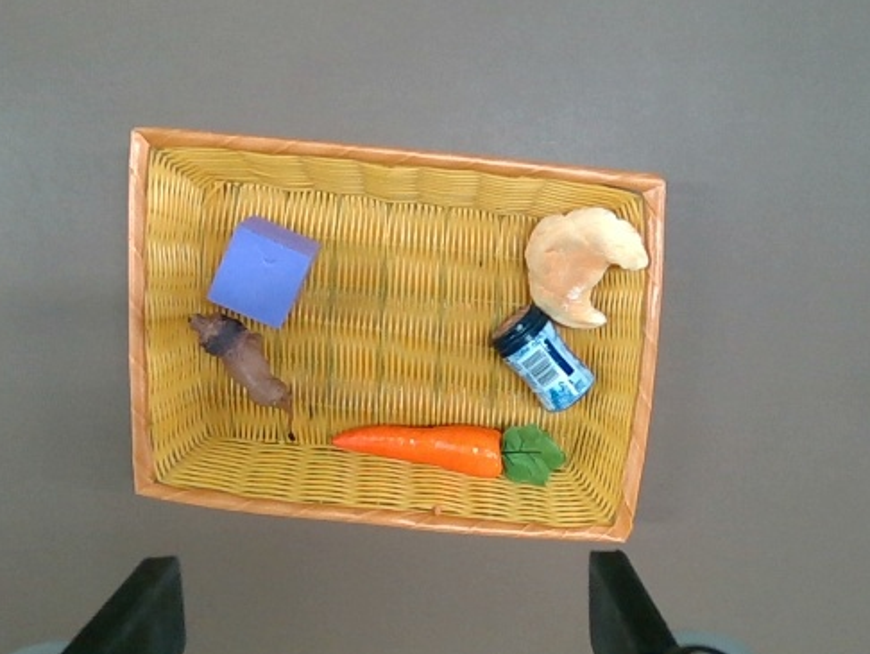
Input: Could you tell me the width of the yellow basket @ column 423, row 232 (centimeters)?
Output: 39.2
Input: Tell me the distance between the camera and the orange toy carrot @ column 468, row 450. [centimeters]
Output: 56.3
